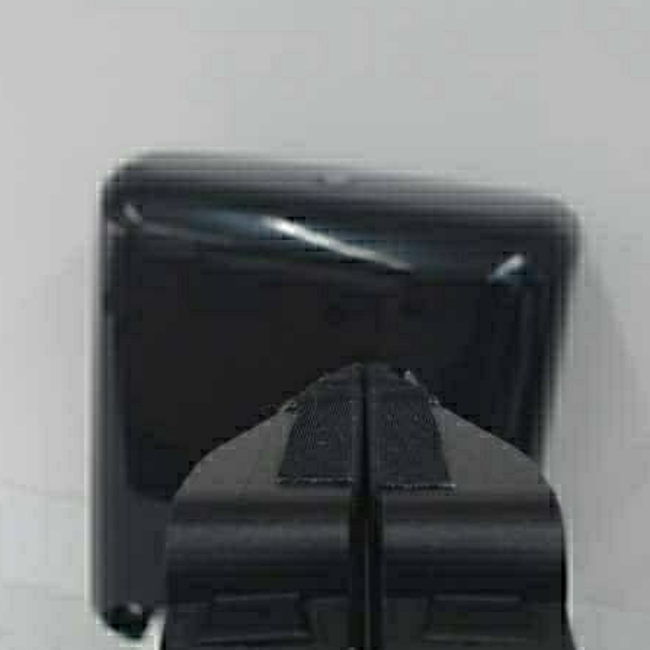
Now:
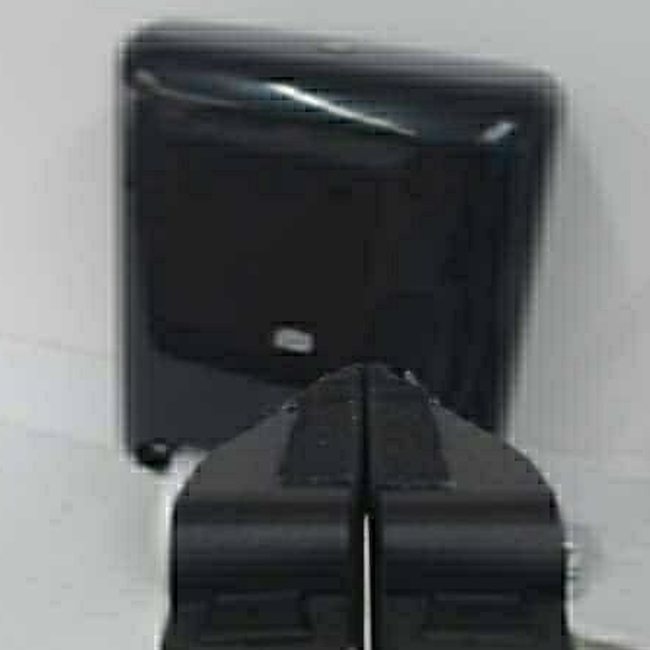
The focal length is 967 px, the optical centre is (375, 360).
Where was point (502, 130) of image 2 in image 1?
[514, 266]
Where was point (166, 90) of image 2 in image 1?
[154, 229]
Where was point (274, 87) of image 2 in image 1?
[274, 224]
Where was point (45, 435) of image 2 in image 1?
[14, 589]
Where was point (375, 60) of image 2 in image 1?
[378, 193]
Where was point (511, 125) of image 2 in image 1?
[522, 262]
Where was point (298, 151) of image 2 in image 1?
[296, 291]
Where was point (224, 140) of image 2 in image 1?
[215, 278]
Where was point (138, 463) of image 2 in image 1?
[115, 625]
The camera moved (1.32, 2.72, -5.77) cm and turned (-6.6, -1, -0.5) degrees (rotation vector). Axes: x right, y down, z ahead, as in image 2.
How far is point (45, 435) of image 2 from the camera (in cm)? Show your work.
In image 1: (14, 589)
Lens distortion: small
With the camera's turn undone = (14, 589) rotated by (6.6, 1, 0.5) degrees = (39, 470)
Parallax in y = 470 − 435 = 35 px
Pixels from centre = 470 − 360 = 110 px
Depth = (focal length × move down − pixels from centre × move ahead) / parallax = (967 × 2.72 − 110 × (-5.77)) / 35 = (2630.24 − (-634.7)) / 35 = 3264.94 / 35 = 93.3 cm
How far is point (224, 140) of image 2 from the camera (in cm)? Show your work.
In image 1: (215, 278)
Lens distortion: small
With the camera's turn undone = (215, 278) rotated by (6.6, 1, 0.5) degrees = (231, 163)
Parallax in y = 163 − 140 = 23 px
Pixels from centre = 163 − 360 = -197 px
Depth = (focal length × move down − pixels from centre × move ahead) / parallax = (967 × 2.72 − (-197) × (-5.77)) / 23 = (2630.24 − 1136.69) / 23 = 1493.55 / 23 = 64.9 cm
